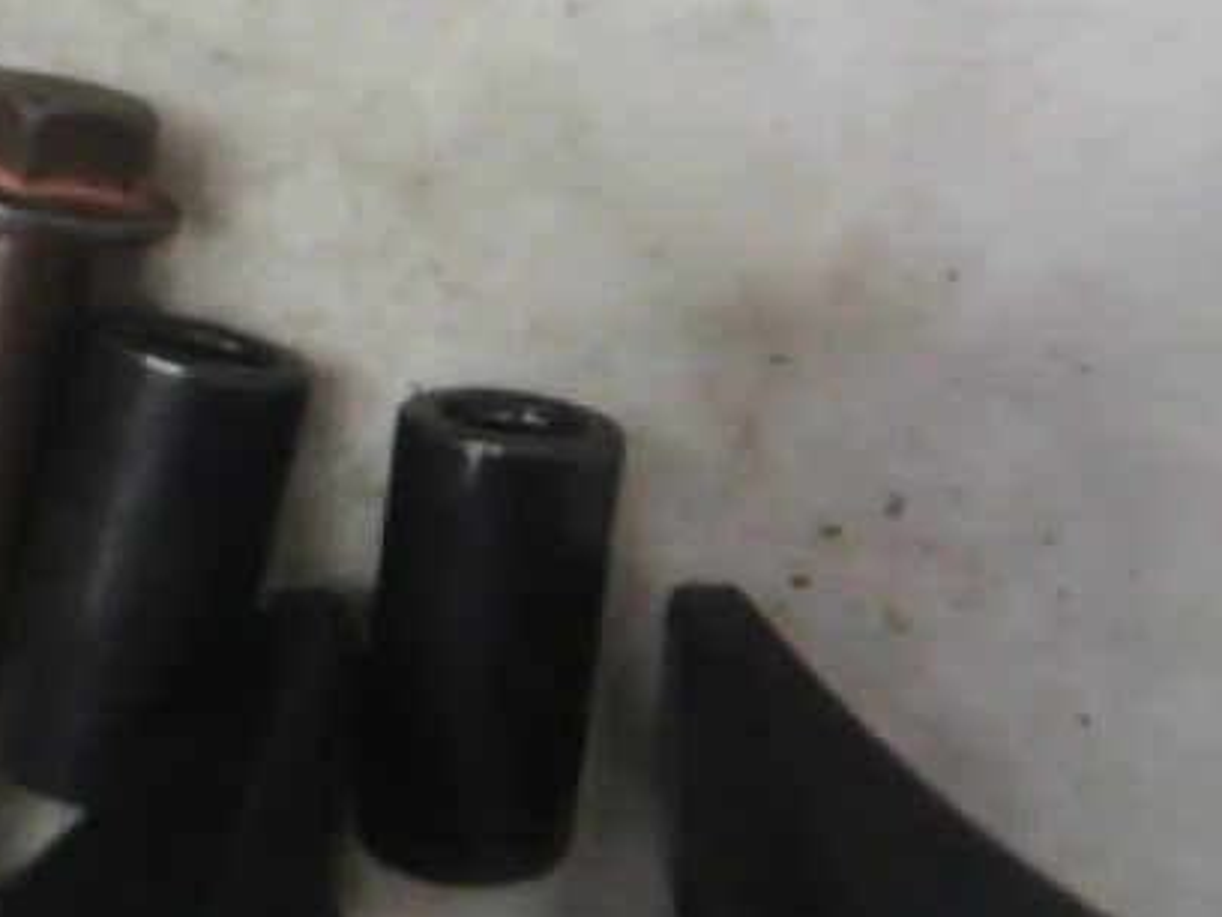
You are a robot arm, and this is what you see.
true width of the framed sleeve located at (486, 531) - 1.7 cm
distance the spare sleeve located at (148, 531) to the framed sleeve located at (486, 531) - 2.4 cm
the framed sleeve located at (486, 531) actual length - 3.7 cm
